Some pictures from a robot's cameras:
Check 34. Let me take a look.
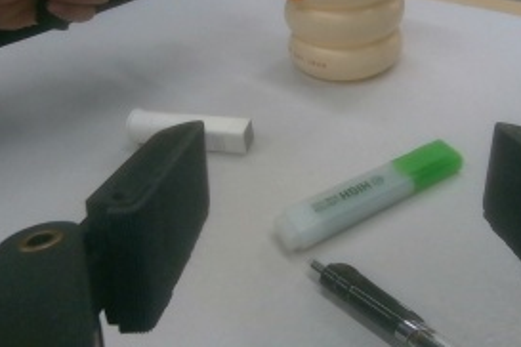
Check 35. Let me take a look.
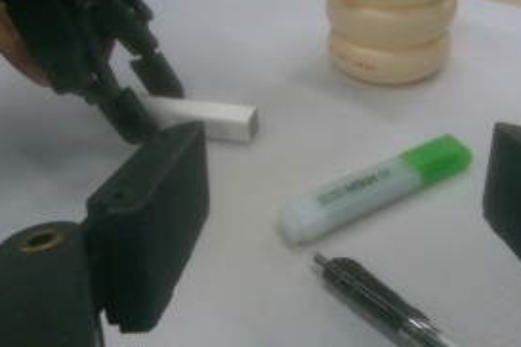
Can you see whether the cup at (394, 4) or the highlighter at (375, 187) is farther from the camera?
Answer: cup
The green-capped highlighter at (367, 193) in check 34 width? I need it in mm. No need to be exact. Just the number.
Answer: 22
